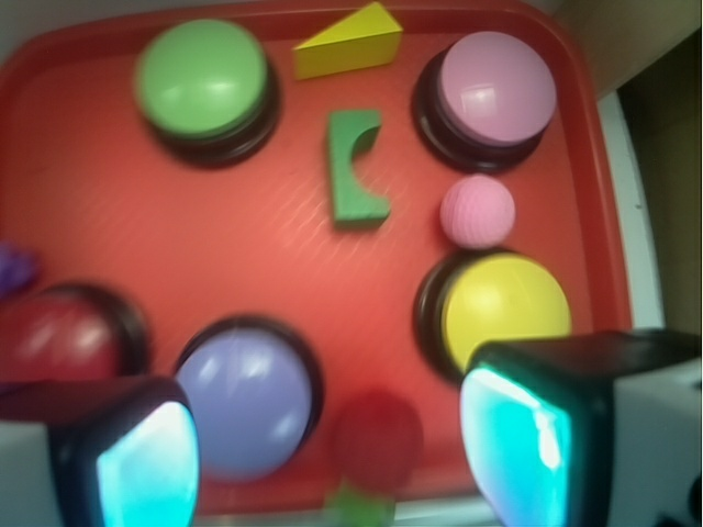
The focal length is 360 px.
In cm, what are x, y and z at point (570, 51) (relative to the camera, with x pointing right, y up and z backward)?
(16.3, 15.0, -23.1)

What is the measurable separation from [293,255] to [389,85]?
5.14 inches

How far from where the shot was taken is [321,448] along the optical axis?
8.21 inches

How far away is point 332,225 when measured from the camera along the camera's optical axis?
0.22m

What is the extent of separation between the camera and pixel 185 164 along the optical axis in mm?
225

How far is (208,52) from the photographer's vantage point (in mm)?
198

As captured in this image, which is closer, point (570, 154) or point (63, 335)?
point (63, 335)

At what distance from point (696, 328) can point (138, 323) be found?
361 millimetres

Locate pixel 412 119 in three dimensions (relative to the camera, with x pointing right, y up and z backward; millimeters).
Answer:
(51, 98, -235)

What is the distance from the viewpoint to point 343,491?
18.9 cm

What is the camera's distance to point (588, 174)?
229mm

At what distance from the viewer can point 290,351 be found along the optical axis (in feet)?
0.61

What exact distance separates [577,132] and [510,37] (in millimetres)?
78

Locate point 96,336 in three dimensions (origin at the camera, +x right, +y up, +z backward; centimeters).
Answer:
(-12.4, -3.5, -18.3)

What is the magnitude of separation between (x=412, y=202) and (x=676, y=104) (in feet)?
0.65

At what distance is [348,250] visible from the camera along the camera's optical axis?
0.22m

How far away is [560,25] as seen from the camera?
0.769ft

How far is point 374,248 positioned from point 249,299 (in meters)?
0.08

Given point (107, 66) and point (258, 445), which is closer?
point (258, 445)

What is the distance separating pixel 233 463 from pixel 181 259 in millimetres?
119

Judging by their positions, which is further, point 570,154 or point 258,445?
point 570,154
